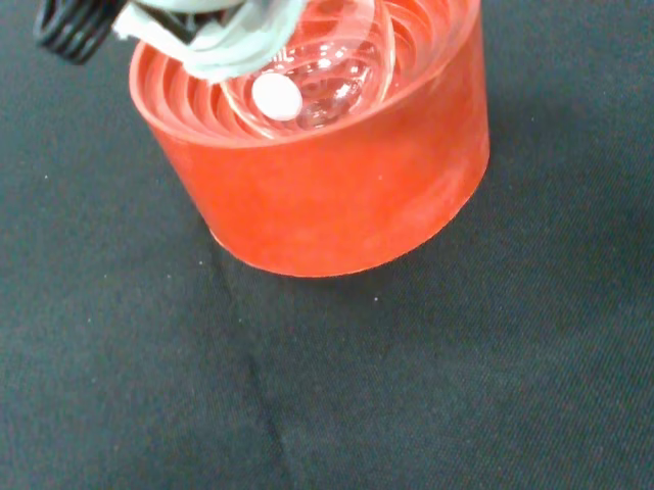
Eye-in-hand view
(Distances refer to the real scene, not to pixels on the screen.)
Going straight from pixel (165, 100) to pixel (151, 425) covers 3.3 inches.
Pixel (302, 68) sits 6.3 inches from the camera.
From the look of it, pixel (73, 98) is 10.2 inches from the camera.
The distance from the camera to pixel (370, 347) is 6.3 inches.
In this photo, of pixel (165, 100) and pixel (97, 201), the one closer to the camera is pixel (165, 100).
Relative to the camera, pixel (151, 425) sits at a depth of 6.3 inches.
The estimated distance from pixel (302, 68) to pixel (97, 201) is 3.8 inches.
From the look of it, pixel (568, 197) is 6.8 inches from the camera.
